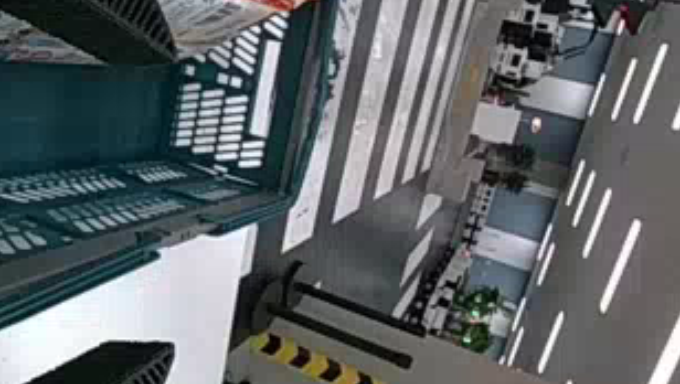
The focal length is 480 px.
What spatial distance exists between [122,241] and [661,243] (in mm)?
5622

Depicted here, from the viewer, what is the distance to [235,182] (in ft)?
1.552

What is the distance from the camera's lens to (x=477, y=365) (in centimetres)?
299.2

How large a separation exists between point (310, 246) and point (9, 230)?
2943 mm

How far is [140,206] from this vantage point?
354mm

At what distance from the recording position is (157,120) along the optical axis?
0.484 m

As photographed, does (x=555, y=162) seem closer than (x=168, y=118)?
No

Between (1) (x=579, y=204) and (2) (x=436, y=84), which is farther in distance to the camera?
(1) (x=579, y=204)

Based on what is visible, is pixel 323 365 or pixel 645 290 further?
pixel 645 290

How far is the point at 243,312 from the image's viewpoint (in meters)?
2.577

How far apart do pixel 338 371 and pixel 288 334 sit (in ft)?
1.312

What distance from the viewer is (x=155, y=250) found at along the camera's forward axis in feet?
0.975

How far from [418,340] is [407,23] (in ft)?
7.579

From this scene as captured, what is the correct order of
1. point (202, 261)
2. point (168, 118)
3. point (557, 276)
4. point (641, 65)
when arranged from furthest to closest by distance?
1. point (557, 276)
2. point (641, 65)
3. point (202, 261)
4. point (168, 118)

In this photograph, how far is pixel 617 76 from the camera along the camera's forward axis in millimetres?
10980

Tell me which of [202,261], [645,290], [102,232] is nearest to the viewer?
[102,232]

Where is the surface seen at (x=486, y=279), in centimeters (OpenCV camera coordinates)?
(503.4, 299.4, 1617.7)

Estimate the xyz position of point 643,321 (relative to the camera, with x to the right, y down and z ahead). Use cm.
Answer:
(297.0, 126.5, 452.6)

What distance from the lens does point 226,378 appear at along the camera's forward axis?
101.44 inches

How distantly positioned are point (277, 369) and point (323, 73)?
2623 mm

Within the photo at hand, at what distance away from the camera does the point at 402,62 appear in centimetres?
385.3

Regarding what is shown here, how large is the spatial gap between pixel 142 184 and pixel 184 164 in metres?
0.082

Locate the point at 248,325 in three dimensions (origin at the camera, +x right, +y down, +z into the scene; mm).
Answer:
(-510, 749, 2677)
